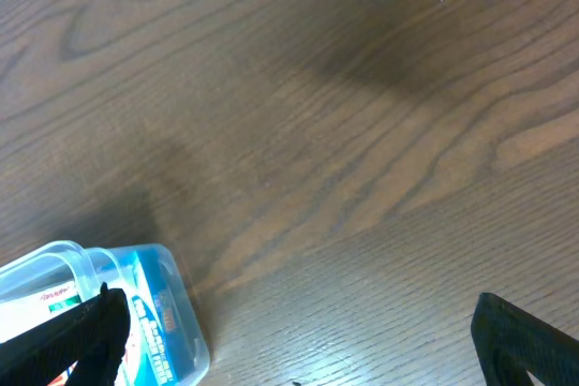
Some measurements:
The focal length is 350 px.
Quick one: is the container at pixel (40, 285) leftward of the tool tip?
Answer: yes
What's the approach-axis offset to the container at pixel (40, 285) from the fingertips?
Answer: around 10.4 cm
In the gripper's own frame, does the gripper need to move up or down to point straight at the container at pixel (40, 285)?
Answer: down
